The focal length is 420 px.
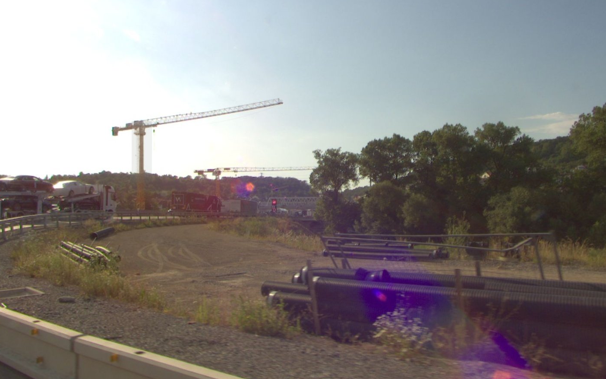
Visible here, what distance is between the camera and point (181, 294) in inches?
441

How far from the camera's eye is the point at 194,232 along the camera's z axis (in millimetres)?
36166

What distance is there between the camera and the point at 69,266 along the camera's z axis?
1211 centimetres

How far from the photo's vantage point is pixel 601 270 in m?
13.5

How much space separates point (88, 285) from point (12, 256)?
885 cm

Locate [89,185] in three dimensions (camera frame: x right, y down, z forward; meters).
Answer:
(-23.39, -0.42, 46.51)

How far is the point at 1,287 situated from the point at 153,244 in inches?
664

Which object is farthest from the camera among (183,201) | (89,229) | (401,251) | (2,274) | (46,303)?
(183,201)

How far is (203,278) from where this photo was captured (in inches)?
565

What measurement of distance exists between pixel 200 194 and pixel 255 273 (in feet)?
203

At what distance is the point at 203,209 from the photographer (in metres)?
75.9

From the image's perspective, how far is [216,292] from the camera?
447 inches

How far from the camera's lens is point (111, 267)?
9323 mm

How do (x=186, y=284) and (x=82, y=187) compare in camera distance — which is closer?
(x=186, y=284)

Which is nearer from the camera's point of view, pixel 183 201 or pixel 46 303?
pixel 46 303

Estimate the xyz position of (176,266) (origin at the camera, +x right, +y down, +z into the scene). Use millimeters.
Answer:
(-5442, 3194, 18006)

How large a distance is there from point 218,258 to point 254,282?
8.33 metres

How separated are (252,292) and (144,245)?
16354 millimetres

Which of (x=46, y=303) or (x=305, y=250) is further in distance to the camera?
(x=305, y=250)

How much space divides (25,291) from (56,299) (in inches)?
62.8

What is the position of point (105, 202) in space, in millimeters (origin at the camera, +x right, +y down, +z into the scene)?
(-22755, 1435, 48826)

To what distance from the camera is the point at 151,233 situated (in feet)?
113

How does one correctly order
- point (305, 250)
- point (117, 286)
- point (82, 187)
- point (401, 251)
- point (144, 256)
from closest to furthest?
point (117, 286)
point (401, 251)
point (144, 256)
point (305, 250)
point (82, 187)
